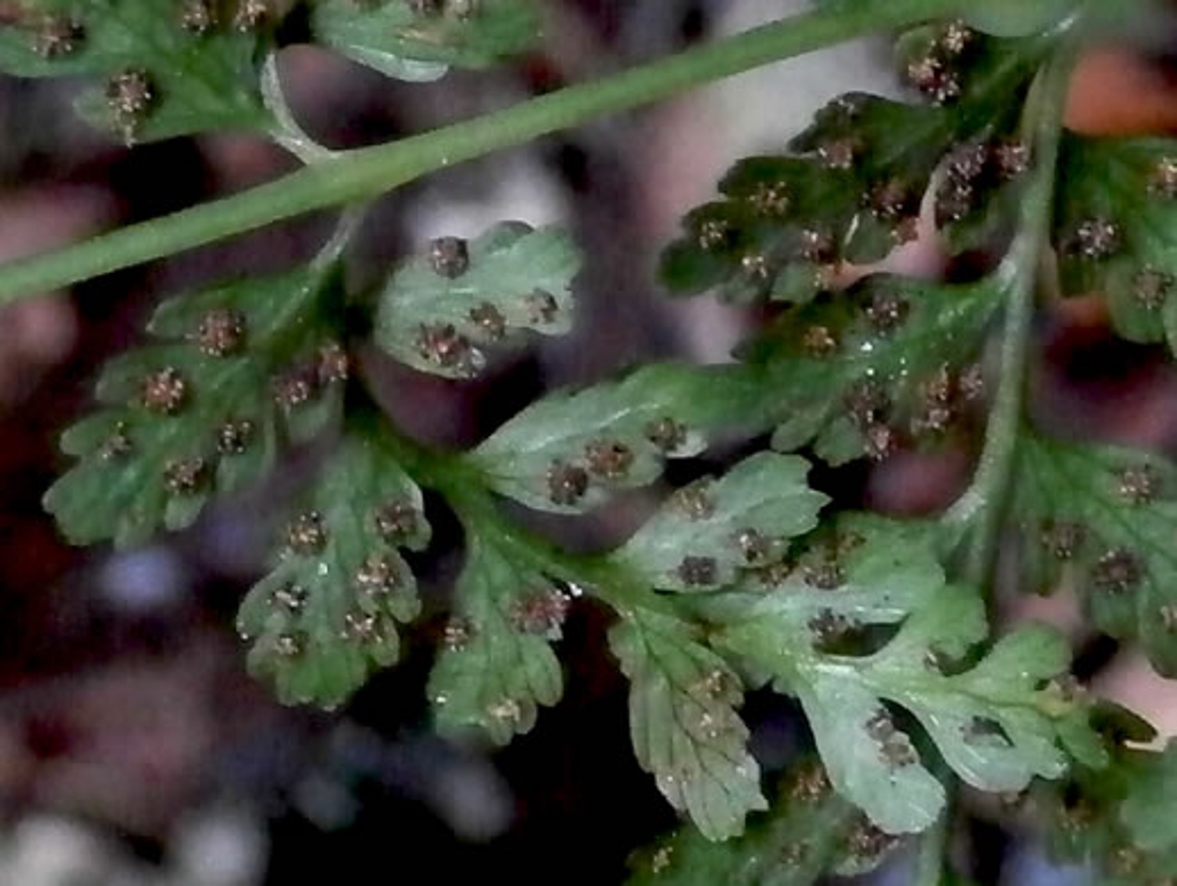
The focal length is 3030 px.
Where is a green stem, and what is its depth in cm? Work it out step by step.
Location: (1019, 328)
Edge pixels: (973, 582), (1059, 51)
Size in the image = √((1059 - 973)² + (582 - 51)²) = 538 px
True size ≈ 1.8 cm
Distance from the camera = focal length × true size / size in the image = 3030 × 1.8 / 538 = 10.1 cm
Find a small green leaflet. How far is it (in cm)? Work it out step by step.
Location: (848, 176)
Edge pixels: (675, 289), (1034, 44)
Size in the image = √((1034 - 675)² + (289 - 44)²) = 435 px
True size ≈ 1.4 cm
Distance from the camera = focal length × true size / size in the image = 3030 × 1.4 / 435 = 9.8 cm
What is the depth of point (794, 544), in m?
0.10
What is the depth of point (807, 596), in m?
0.10
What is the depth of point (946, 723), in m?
0.10
